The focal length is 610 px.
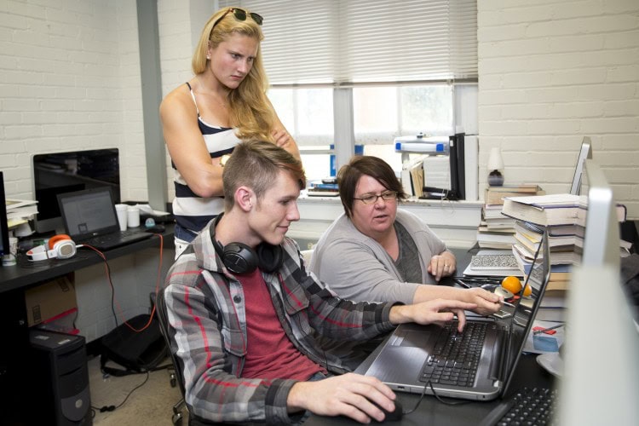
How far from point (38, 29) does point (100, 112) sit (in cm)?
63

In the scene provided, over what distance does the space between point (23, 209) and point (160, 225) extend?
29.6 inches

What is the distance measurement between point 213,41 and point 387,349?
1.30 meters

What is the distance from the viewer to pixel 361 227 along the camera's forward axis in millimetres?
2195

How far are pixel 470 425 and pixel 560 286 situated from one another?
67cm

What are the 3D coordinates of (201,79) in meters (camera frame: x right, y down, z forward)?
(-0.44, -0.50, 2.27)

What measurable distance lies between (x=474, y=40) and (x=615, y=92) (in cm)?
85

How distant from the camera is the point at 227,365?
144cm

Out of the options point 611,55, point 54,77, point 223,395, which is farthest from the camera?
point 54,77

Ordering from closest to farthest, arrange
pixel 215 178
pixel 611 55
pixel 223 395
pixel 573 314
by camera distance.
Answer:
pixel 573 314, pixel 223 395, pixel 215 178, pixel 611 55

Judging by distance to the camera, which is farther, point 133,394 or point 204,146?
point 133,394

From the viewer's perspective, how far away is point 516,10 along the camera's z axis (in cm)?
311

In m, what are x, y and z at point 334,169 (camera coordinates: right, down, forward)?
(0.10, -0.29, 4.17)

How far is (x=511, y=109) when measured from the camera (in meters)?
3.19

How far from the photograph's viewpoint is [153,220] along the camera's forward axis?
3.67m

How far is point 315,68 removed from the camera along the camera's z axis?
12.9 feet

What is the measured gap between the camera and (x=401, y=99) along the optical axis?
3.92m

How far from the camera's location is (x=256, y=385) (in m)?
1.31

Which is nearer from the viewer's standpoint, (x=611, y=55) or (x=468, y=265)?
(x=468, y=265)

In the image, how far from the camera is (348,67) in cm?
385

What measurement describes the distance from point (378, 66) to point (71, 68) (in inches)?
73.0

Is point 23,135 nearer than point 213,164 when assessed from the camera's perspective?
No

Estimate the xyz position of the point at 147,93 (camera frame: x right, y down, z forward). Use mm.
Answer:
(-1120, -781, 3967)
